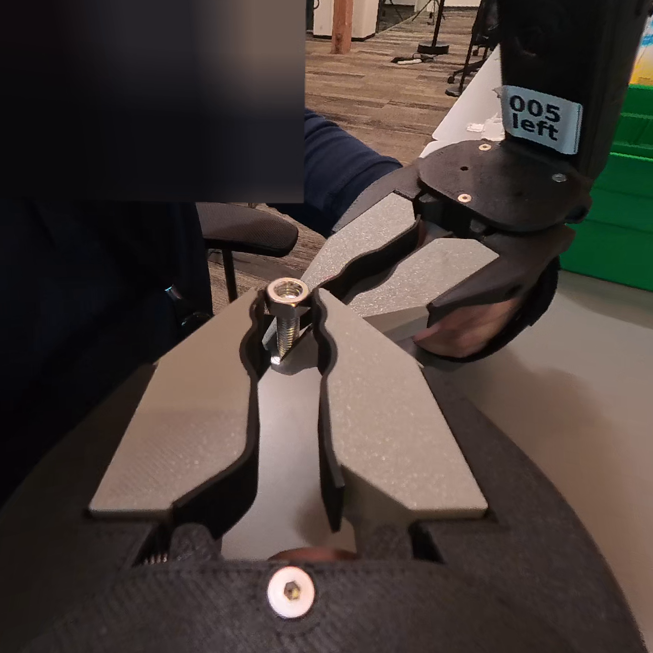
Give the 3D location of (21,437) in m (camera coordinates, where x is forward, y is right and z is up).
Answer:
(0.244, -0.211, -0.077)

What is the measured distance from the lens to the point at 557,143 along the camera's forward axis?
0.617 feet

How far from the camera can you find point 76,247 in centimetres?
26.3

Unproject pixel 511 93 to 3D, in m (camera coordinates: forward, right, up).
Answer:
(0.182, 0.081, 0.103)

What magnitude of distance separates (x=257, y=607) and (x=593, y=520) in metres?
0.233

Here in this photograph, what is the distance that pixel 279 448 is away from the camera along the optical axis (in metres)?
0.231

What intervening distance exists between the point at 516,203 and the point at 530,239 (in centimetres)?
1.9

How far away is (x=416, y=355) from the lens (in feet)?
0.953

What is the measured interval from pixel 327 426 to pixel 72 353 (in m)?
0.262

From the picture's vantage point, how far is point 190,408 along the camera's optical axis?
3.15 inches

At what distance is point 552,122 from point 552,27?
4.2 cm

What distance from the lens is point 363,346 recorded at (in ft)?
0.341

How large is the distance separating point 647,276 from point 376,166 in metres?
0.239

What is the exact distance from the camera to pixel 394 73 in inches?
155.54

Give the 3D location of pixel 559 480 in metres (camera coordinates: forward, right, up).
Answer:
(0.230, 0.129, -0.087)

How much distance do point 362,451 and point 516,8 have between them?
17.0 cm

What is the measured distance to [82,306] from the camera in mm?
268

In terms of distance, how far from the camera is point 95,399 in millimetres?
278
